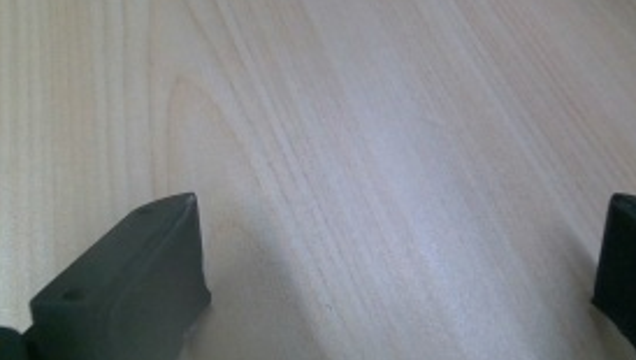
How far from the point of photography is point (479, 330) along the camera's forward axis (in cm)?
9.6

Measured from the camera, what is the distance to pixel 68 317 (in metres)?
0.06

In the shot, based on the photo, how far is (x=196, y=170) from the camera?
0.392ft

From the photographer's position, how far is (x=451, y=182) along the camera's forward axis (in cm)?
11.3

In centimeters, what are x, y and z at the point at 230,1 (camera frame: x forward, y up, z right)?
(14.8, 5.1, -2.5)

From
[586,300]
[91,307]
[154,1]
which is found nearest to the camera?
[91,307]

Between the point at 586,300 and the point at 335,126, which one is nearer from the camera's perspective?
the point at 586,300

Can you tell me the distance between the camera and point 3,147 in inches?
4.99

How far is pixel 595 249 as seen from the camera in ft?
0.34

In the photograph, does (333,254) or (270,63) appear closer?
(333,254)

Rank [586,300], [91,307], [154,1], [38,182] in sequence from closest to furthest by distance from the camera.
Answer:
[91,307] → [586,300] → [38,182] → [154,1]

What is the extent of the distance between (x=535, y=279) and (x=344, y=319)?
0.04m

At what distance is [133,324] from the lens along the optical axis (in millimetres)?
65

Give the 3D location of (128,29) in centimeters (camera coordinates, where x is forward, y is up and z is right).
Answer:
(14.5, 4.2, -5.2)

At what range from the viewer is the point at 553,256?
0.10 m

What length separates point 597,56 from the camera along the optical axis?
0.13m

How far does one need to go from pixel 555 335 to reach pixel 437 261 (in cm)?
2.7

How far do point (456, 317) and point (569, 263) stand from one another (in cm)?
2.7

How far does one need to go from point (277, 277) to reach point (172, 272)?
0.03m

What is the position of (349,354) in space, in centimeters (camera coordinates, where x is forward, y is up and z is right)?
(9.6, -3.3, 0.6)

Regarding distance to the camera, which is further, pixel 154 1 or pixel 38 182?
pixel 154 1

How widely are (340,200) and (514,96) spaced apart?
52 millimetres

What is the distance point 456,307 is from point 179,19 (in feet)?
0.35
